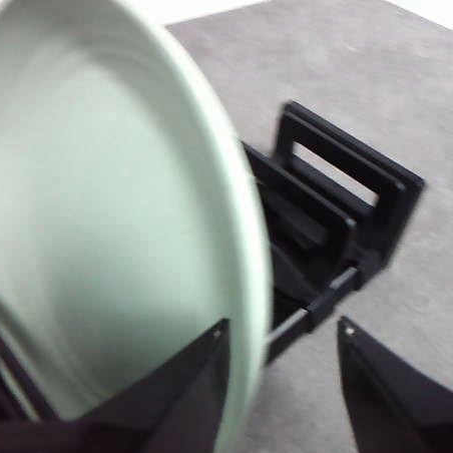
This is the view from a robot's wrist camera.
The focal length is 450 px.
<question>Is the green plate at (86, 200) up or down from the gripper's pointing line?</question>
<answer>To aim directly at the green plate at (86, 200), the end effector must shift, in its own frame, up.</answer>
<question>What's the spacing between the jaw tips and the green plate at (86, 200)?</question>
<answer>The fingertips are 4.3 inches from the green plate at (86, 200).</answer>
